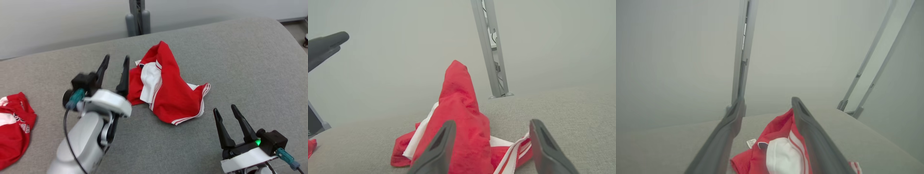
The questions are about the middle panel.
Which lies at the greater depth: the spot at (326, 156) or the spot at (566, 0)?
spot at (566, 0)

Checking: how far is the spot at (514, 16) from my camera right now, in cm? Leave out the unit.
64.6

Please tell me whether the garment at (464, 108) or the spot at (471, 6) is farther from the camera.
spot at (471, 6)

How far back from the lens is the spot at (384, 4), in cm? Leave out the unit.
75.2

